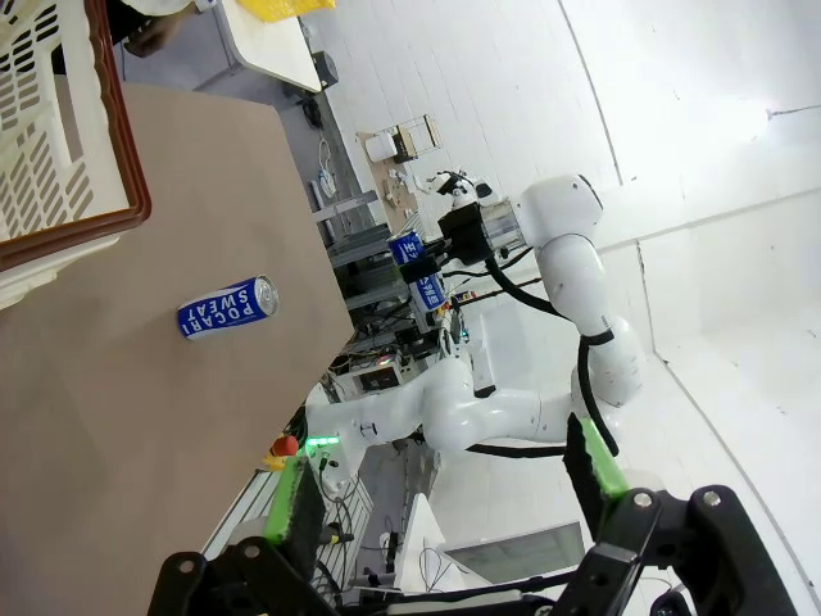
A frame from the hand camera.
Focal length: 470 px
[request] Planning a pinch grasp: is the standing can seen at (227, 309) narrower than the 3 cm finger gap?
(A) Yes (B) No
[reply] (B) No
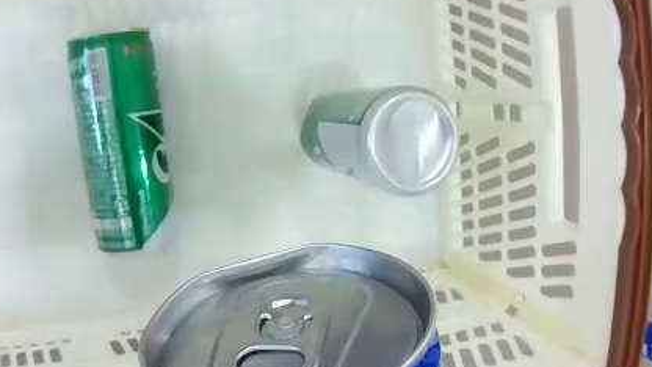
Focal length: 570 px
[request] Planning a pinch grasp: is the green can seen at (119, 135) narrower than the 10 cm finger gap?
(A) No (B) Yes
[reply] (B) Yes
